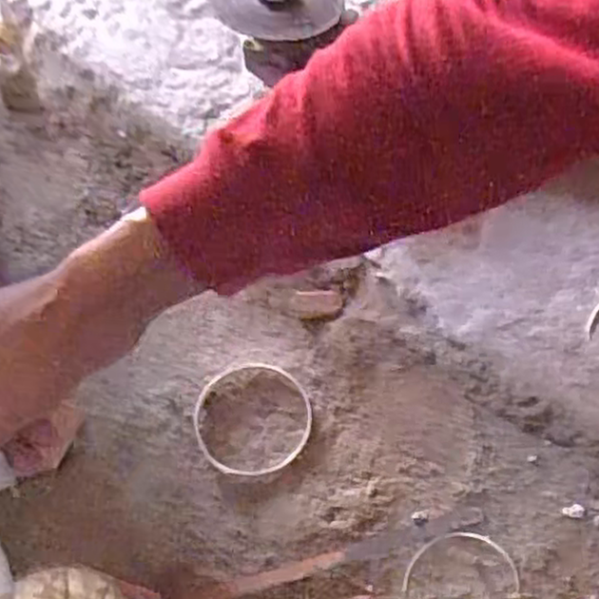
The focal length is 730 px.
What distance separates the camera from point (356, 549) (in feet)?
1.699

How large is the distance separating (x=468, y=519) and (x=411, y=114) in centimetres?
30.8

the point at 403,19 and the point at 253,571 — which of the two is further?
the point at 253,571

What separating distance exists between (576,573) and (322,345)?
269 mm

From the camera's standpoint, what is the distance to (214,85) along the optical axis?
697 millimetres

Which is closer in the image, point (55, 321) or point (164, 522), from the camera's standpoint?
point (55, 321)

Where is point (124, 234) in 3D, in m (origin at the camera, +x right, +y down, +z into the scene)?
(-0.077, -0.025, 0.362)

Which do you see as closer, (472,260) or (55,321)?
(55,321)

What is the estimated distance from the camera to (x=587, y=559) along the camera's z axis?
0.485 m

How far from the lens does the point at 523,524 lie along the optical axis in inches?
19.80

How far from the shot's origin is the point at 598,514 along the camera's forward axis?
0.495m

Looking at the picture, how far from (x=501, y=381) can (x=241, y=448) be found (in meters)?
0.208

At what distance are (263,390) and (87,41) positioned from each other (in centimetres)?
35.5

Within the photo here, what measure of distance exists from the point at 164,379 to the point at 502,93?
0.383m

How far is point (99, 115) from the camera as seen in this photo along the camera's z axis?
0.733 m

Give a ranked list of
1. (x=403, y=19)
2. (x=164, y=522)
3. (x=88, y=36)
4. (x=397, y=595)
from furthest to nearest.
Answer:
(x=88, y=36) → (x=164, y=522) → (x=397, y=595) → (x=403, y=19)

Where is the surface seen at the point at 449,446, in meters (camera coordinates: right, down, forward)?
(0.115, 0.113, 0.544)

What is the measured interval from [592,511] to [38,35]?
64.5cm

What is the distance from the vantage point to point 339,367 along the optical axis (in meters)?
0.591

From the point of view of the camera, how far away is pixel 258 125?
358 millimetres

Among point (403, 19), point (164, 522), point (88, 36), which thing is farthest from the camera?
point (88, 36)

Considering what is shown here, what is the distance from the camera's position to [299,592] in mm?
508

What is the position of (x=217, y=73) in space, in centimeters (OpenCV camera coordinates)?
(-6.4, -18.4, 70.4)
